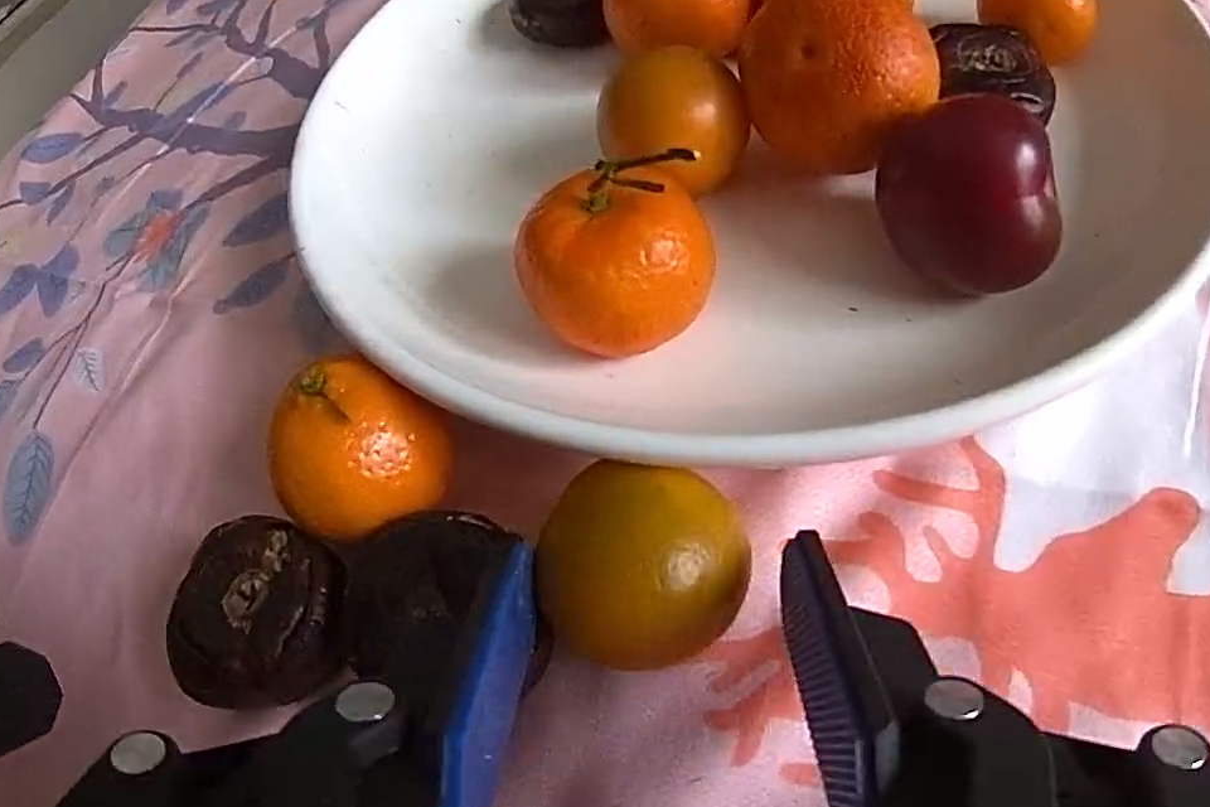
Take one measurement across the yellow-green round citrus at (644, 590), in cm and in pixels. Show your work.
Actual span ≈ 3.4 cm
Opposite edges: (644, 465), (644, 670)
Span in pixels = 670 - 465 = 205 px
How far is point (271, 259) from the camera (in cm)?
22.2
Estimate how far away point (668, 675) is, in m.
0.131
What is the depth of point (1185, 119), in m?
0.152
